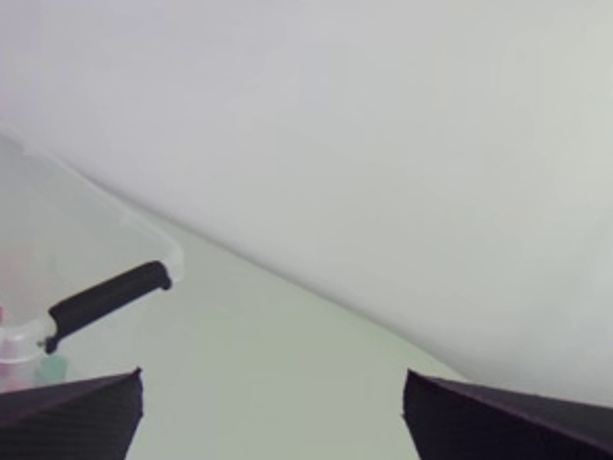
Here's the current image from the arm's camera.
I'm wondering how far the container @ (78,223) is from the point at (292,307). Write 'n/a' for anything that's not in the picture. 392mm
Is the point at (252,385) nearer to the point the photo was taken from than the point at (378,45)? yes
